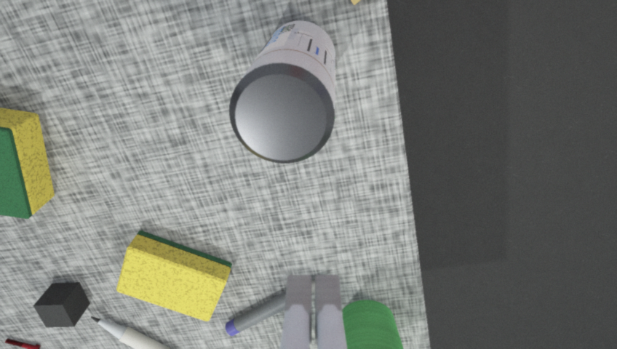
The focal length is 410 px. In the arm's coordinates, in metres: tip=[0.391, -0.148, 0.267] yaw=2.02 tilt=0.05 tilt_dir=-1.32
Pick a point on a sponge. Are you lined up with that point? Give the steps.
Sponge: at (172, 275)
Going straight down, the gripper lands at: (327, 84)
Gap right in the image ≈ -0.147 m
Gap up in the image ≈ -0.183 m
Image right, in the arm's axes = (cos(yaw), sin(yaw)) = (cos(2.02), sin(2.02)) = (-0.434, 0.901)
Image up, in the arm's axes = (-sin(yaw), cos(yaw)) = (-0.901, -0.434)
Move = gap right * image right + gap up * image up = -0.147 * (-0.434, 0.901) + (-0.183) * (-0.901, -0.434) = (0.229, -0.053) m
Target = tip + move = (0.391, -0.148) + (0.229, -0.053) = (0.620, -0.201) m
Length of the move = sqrt(0.229^2 + (-0.053)^2) = 0.235 m
Lined up (within 0.02 m)? 0.235 >= 0.02, so no
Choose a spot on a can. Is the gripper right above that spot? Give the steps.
Can: at (287, 95)
Going straight down, the gripper lands at: (327, 84)
Gap right in the image ≈ -0.016 m
Gap up in the image ≈ 0.034 m (as if seen from straight overhead; perspective puts the point's pixel below the landing spot)
Image right, in the arm's axes = (cos(yaw), sin(yaw)) = (cos(2.02), sin(2.02)) = (-0.434, 0.901)
Image up, in the arm's axes = (-sin(yaw), cos(yaw)) = (-0.901, -0.434)
Move = gap right * image right + gap up * image up = -0.016 * (-0.434, 0.901) + 0.034 * (-0.901, -0.434) = (-0.024, -0.029) m
Target = tip + move = (0.391, -0.148) + (-0.024, -0.029) = (0.367, -0.177) m
Length of the move = sqrt((-0.024)^2 + (-0.029)^2) = 0.038 m
Lined up (within 0.02 m)? 0.038 >= 0.02, so no
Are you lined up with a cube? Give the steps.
Cube: at (62, 305)
Going straight down, the gripper lands at: (327, 84)
Gap right in the image ≈ -0.270 m
Gap up in the image ≈ -0.225 m
Image right, in the arm's axes = (cos(yaw), sin(yaw)) = (cos(2.02), sin(2.02)) = (-0.434, 0.901)
Image up, in the arm's axes = (-sin(yaw), cos(yaw)) = (-0.901, -0.434)
Move = gap right * image right + gap up * image up = -0.270 * (-0.434, 0.901) + (-0.225) * (-0.901, -0.434) = (0.320, -0.146) m
Target = tip + move = (0.391, -0.148) + (0.320, -0.146) = (0.711, -0.294) m
Length of the move = sqrt(0.320^2 + (-0.146)^2) = 0.352 m
Lined up (within 0.02 m)? 0.352 >= 0.02, so no
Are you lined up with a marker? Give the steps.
Marker: at (258, 313)
Going straight down, the gripper lands at: (327, 84)
Gap right in the image ≈ -0.070 m
Gap up in the image ≈ -0.247 m
Image right, in the arm's axes = (cos(yaw), sin(yaw)) = (cos(2.02), sin(2.02)) = (-0.434, 0.901)
Image up, in the arm's axes = (-sin(yaw), cos(yaw)) = (-0.901, -0.434)
Move = gap right * image right + gap up * image up = -0.070 * (-0.434, 0.901) + (-0.247) * (-0.901, -0.434) = (0.253, 0.044) m
Target = tip + move = (0.391, -0.148) + (0.253, 0.044) = (0.644, -0.104) m
Length of the move = sqrt(0.253^2 + 0.044^2) = 0.257 m
Lined up (within 0.02 m)? 0.257 >= 0.02, so no
